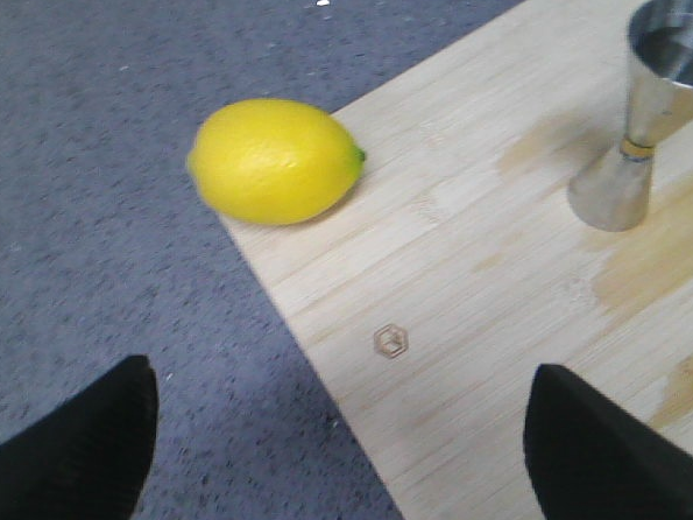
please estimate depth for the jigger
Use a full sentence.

The distance between the lens and the jigger is 224 millimeters.

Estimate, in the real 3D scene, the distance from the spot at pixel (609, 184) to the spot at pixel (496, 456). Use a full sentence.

From the spot at pixel (609, 184) to the spot at pixel (496, 456) it is 139 millimeters.

